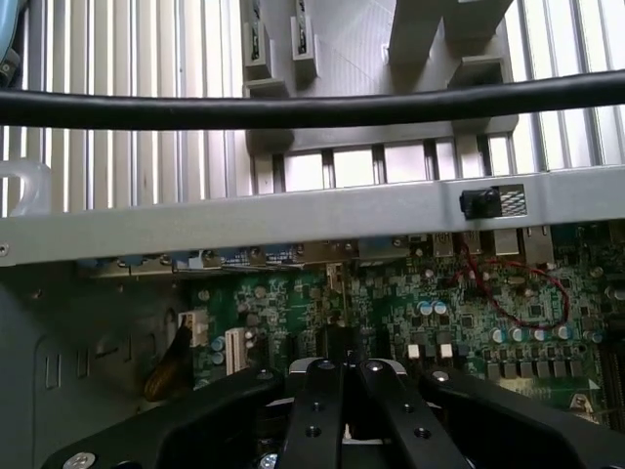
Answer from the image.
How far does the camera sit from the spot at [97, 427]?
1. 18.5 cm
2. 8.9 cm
1.
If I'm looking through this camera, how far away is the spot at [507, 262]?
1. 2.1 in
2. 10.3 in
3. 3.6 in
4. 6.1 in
2.
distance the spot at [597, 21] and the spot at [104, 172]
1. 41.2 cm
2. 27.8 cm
1.
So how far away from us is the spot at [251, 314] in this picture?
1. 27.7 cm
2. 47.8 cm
1.
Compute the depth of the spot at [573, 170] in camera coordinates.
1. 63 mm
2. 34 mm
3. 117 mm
3.
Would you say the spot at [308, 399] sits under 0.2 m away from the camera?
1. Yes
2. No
1.
